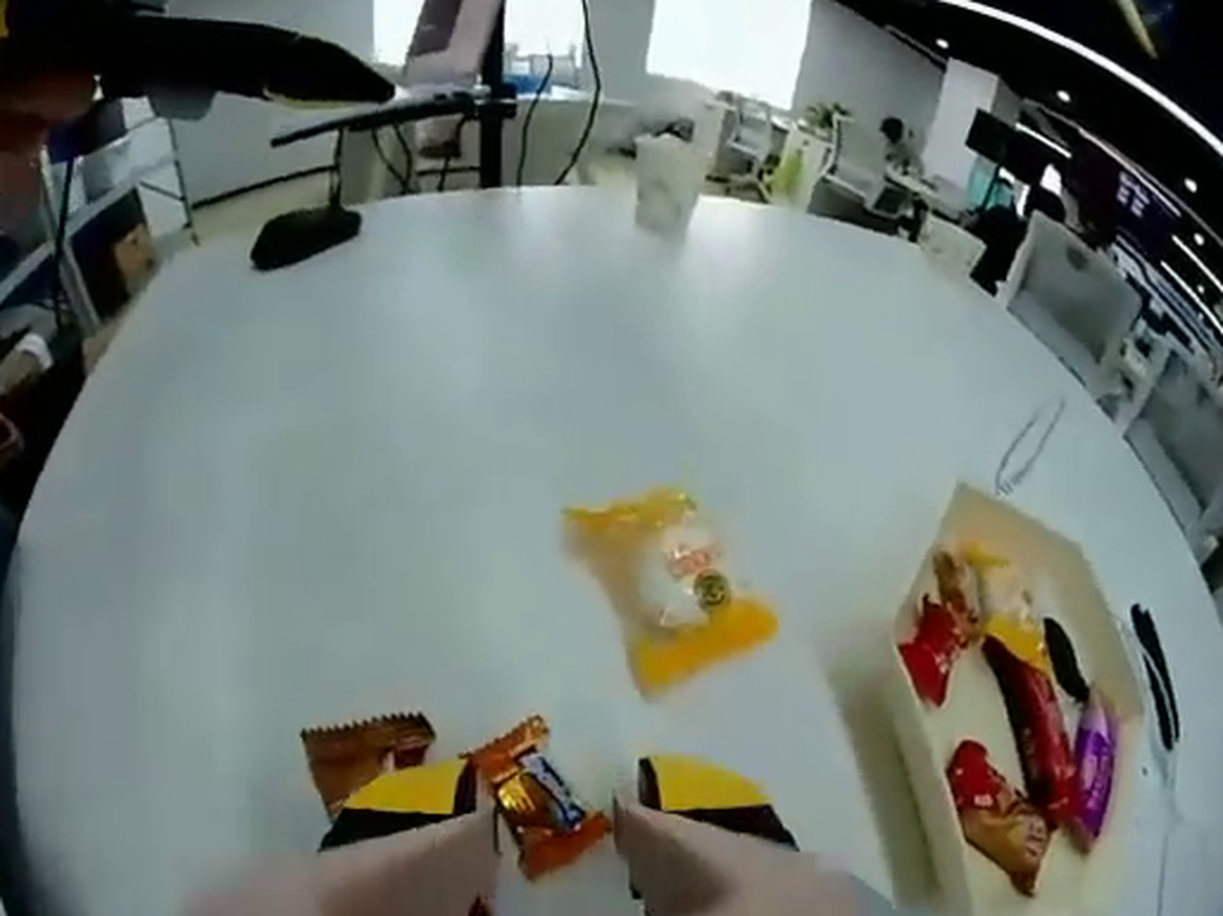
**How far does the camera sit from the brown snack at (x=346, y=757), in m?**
0.120 m

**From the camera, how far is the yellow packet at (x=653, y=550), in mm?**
160 mm

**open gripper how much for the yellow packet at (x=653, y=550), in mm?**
41 mm

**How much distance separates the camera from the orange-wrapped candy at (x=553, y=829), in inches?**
4.7 in

